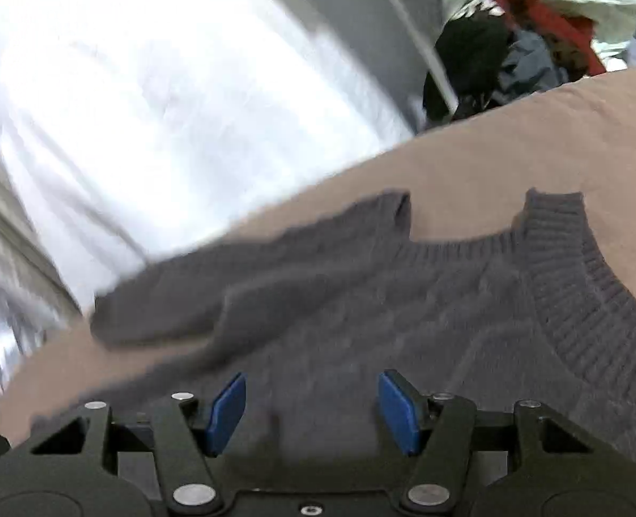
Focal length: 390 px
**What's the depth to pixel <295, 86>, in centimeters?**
60.2 cm

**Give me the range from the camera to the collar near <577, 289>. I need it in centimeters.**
18.8 cm

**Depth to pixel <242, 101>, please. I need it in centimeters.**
61.6 cm

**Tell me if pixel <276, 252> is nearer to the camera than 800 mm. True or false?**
true

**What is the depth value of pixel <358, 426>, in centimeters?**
20.9 cm

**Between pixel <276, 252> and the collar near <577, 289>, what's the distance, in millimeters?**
284 mm

